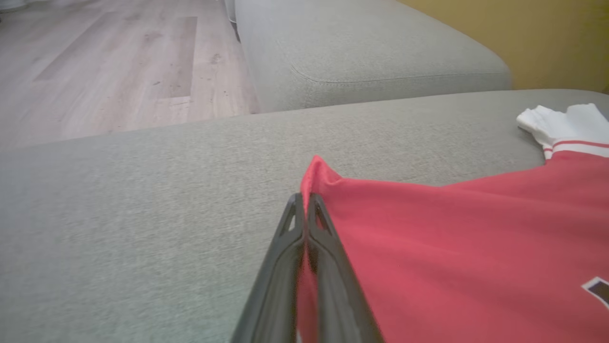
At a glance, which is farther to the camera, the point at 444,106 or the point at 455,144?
the point at 444,106

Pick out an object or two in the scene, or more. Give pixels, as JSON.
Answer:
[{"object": "red cloth", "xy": [428, 248]}]

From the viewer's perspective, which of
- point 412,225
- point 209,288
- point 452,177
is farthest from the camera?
point 452,177

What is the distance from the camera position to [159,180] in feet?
0.580

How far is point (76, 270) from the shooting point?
0.129 metres

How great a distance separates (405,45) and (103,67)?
1.358m

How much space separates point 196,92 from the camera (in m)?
0.984

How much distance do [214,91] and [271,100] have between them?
0.622m

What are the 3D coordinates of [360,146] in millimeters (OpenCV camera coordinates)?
(52, -33, 215)

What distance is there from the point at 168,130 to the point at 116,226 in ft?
0.351

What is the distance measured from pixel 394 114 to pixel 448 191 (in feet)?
0.435

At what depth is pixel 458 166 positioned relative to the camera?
20.0 cm

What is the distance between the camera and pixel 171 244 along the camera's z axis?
5.62 inches

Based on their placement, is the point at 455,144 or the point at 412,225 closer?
the point at 412,225

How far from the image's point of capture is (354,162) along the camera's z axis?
199 millimetres

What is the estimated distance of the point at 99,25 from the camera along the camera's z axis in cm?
147.9

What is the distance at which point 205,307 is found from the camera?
0.121 meters

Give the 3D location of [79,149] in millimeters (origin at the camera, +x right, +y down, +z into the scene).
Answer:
(-199, -29, 197)
